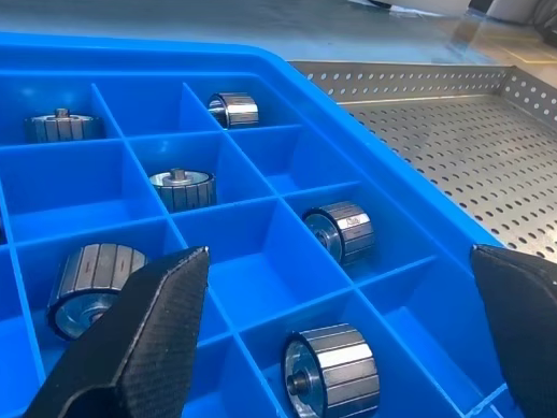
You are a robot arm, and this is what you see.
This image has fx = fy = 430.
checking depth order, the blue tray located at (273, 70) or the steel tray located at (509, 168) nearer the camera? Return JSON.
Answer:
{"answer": "blue tray"}
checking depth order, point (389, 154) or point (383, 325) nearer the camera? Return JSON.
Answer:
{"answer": "point (383, 325)"}
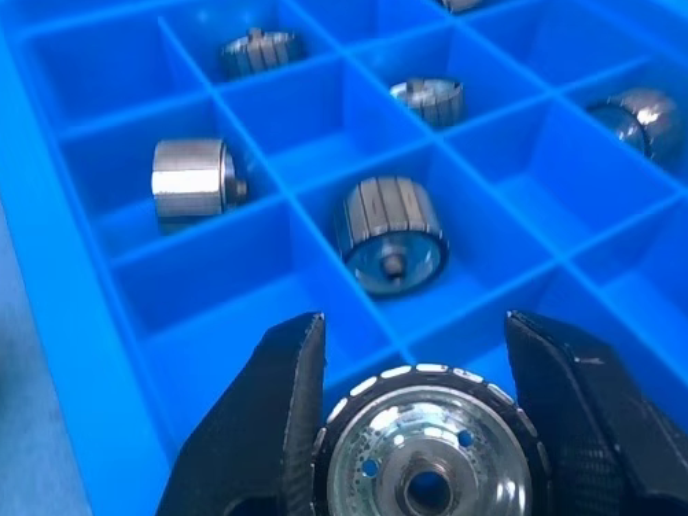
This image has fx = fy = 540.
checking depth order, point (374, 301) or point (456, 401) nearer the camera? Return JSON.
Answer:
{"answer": "point (456, 401)"}
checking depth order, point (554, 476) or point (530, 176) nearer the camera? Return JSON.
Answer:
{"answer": "point (554, 476)"}
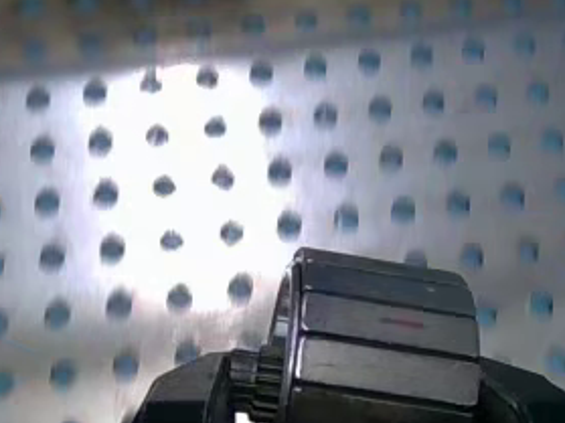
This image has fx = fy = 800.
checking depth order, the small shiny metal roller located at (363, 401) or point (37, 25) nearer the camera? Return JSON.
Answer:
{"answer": "small shiny metal roller located at (363, 401)"}
